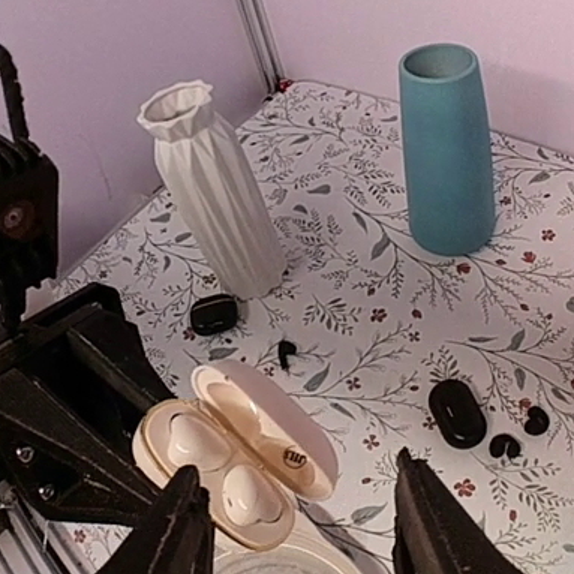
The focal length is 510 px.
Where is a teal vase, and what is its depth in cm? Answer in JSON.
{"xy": [445, 153], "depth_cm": 44.3}
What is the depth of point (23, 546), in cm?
40.3
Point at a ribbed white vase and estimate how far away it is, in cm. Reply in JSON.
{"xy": [210, 188], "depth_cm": 45.3}
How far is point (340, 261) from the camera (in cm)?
57.4
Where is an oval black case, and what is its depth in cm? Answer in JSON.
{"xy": [457, 411], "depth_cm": 39.9}
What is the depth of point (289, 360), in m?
0.50
